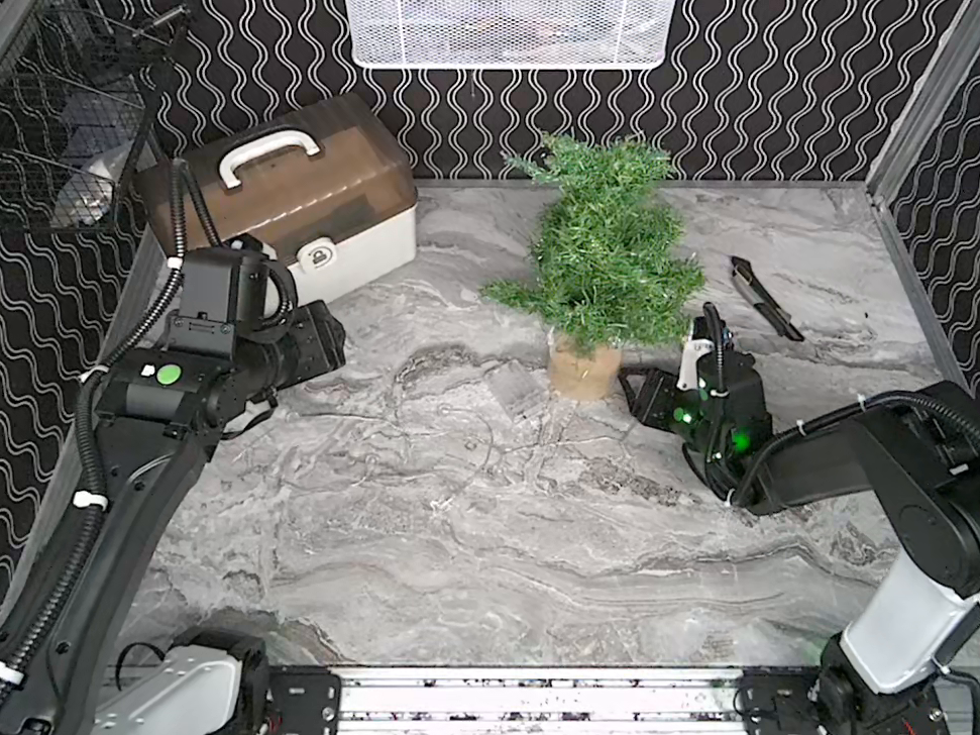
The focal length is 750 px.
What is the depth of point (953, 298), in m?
1.086
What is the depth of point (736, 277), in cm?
109.6
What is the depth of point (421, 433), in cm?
95.2
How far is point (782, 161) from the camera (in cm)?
123.7
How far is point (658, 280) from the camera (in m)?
0.790
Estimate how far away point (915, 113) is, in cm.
112.5
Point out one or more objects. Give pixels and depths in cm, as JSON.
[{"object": "small green christmas tree", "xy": [611, 271], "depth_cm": 76.1}, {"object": "black grey utility knife", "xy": [747, 284], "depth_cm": 108.7}]
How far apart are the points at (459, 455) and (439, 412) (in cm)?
6.2
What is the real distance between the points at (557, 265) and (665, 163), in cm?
15.4
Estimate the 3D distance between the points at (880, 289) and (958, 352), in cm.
13.7
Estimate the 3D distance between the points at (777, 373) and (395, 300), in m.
0.536
